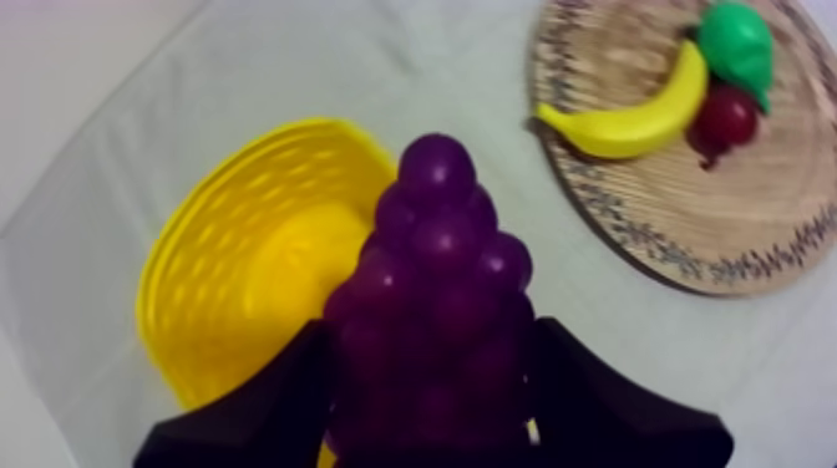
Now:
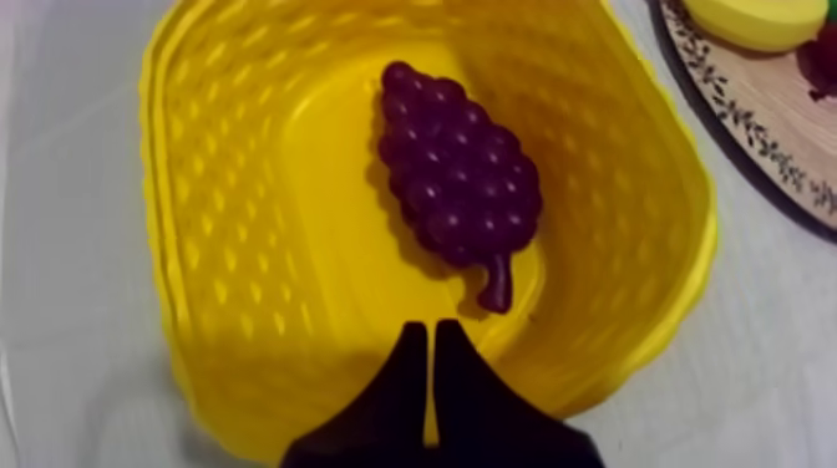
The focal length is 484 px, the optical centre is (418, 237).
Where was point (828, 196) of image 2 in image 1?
[727, 268]
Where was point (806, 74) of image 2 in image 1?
[696, 146]
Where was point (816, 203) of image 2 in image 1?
[715, 281]
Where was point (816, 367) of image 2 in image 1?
[736, 396]
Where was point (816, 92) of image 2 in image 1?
[705, 162]
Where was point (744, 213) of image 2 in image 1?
[655, 310]
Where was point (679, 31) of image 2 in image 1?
[573, 171]
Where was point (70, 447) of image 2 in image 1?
out of view
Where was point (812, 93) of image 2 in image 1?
[703, 165]
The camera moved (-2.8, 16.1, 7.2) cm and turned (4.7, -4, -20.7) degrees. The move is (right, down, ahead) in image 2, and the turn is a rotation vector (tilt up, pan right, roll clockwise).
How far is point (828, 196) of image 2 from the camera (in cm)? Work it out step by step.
In image 1: (727, 268)
Lens distortion: too large to triangulate
Depth ≈ 22.1 cm
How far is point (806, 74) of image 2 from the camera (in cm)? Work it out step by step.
In image 1: (696, 146)
Lens distortion: too large to triangulate
Depth ≈ 24.8 cm
